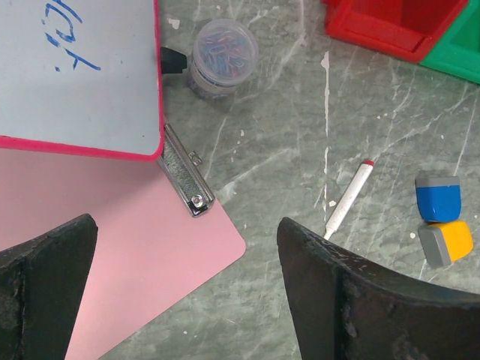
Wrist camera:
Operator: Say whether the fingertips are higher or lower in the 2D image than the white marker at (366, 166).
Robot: In the 2D image, the fingertips appear lower than the white marker at (366, 166).
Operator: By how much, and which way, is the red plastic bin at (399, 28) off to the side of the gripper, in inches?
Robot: Close to 8.8 inches right.
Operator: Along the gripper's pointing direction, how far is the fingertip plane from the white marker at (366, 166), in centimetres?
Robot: Close to 16.5 centimetres.
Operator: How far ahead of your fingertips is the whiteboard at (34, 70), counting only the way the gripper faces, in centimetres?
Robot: I'd say 8.4 centimetres.
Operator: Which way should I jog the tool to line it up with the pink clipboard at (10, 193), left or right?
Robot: Left, no doubt.
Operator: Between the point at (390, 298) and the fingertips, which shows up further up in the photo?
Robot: The fingertips are further up in the photo.
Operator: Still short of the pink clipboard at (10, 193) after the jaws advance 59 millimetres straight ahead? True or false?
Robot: True.
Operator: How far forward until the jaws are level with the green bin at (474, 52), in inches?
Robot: 10.9 inches more.
